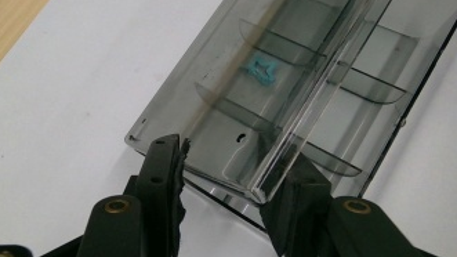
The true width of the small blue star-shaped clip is 0.022 m.
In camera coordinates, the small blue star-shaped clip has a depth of 0.228 m.
